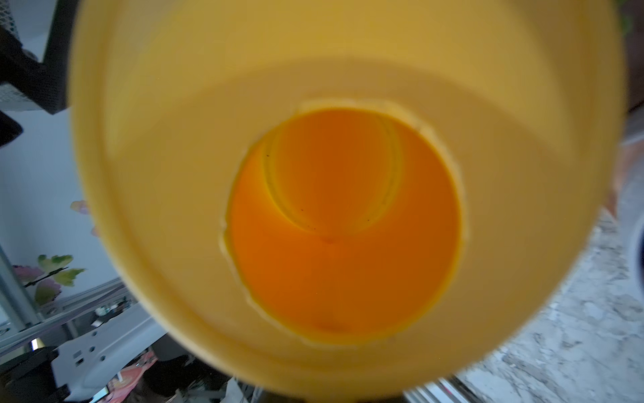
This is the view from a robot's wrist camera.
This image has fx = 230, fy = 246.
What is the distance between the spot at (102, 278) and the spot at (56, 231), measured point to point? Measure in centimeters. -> About 14.7 centimeters.
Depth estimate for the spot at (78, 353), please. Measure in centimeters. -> About 26.2 centimeters.
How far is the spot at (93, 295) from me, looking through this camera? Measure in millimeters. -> About 522 millimeters.
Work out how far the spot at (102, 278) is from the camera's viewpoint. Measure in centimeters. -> About 53.3 centimeters.
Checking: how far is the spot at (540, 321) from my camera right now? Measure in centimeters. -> About 23.3 centimeters.
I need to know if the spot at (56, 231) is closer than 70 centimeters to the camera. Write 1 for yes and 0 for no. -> 1
